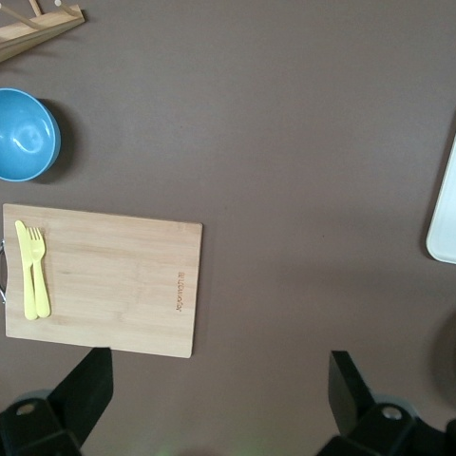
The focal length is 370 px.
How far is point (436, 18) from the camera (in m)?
0.549
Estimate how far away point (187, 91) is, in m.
0.575
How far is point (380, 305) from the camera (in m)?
0.630
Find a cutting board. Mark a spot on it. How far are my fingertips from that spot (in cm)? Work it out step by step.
Where the fingertips would meet: pixel (221, 371), depth: about 16.4 cm
Cutting board: pixel (122, 275), depth: about 61.6 cm
Ahead = object depth - fingertip depth = 61.6 - 16.4 = 45.2 cm
Right of the fingertips: about -19.4 cm
Down from the fingertips: about 1.0 cm
Straight-line distance = sqrt(ahead^2 + right^2 + down^2) = sqrt(45.2^2 + (-19.4)^2 + 1.0^2) = 49.2 cm
